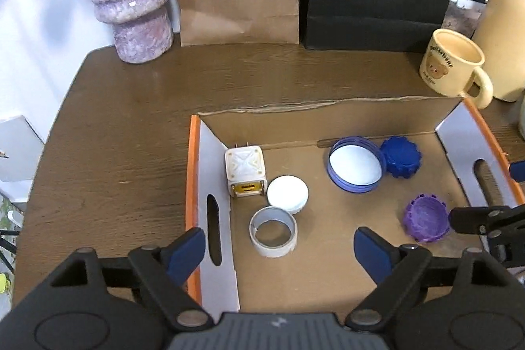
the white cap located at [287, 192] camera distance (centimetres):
30.2
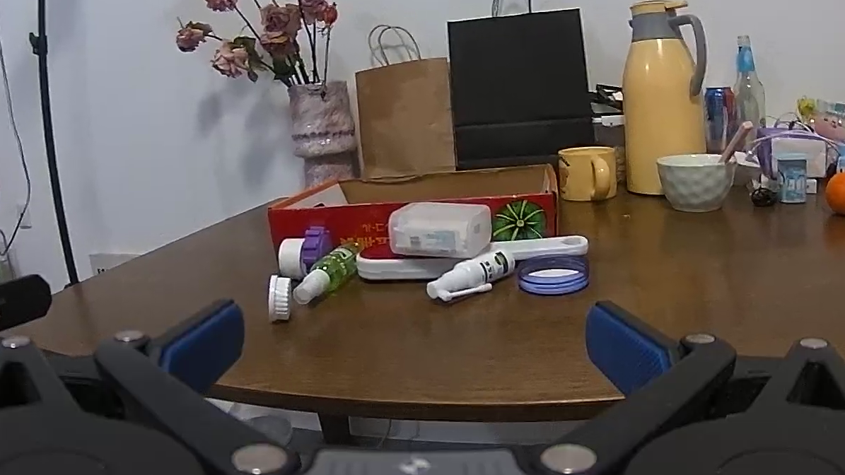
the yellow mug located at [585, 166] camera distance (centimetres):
79.4
